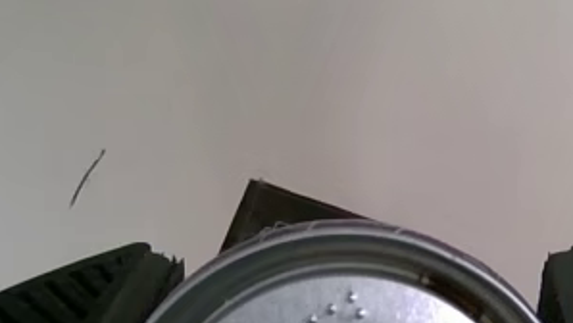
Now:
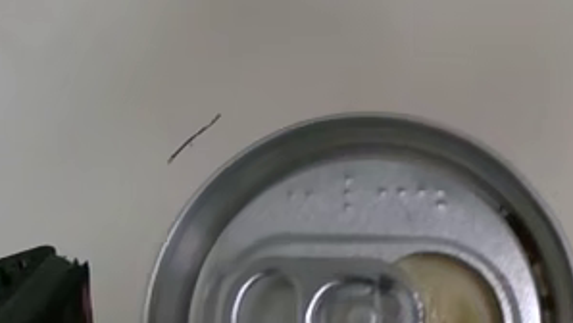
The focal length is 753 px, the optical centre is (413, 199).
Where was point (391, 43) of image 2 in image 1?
[255, 31]
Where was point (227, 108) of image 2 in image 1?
[118, 137]
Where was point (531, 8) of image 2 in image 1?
out of view
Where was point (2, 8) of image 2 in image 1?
out of view
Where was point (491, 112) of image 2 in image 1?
[366, 74]
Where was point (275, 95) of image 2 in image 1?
[160, 111]
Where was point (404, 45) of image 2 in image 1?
[268, 30]
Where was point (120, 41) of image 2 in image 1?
out of view
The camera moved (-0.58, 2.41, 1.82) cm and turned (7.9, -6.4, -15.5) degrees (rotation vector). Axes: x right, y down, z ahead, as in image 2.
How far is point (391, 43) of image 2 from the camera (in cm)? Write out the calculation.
Match in image 1: (255, 31)
Lens distortion: small
With the camera's turn undone = (255, 31) rotated by (-7.9, 6.4, 15.5) degrees = (378, 114)
Disparity in y = 114 - 43 = 71 px
Pixels from centre = 114 - 199 = -85 px
Depth = (focal length × move down - pixels from centre × move ahead) / disparity = (753 × 2.41 - (-85) × 1.82) / 71 = (1814.73 - (-154.7)) / 71 = 1969.43 / 71 = 27.7 cm
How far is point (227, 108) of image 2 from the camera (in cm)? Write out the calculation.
Match in image 1: (118, 137)
Lens distortion: small
With the camera's turn undone = (118, 137) rotated by (-7.9, 6.4, 15.5) degrees = (225, 178)
Disparity in y = 178 - 108 = 70 px
Pixels from centre = 178 - 199 = -21 px
Depth = (focal length × move down - pixels from centre × move ahead) / disparity = (753 × 2.41 - (-21) × 1.82) / 70 = (1814.73 - (-38.22)) / 70 = 1852.95 / 70 = 26.5 cm
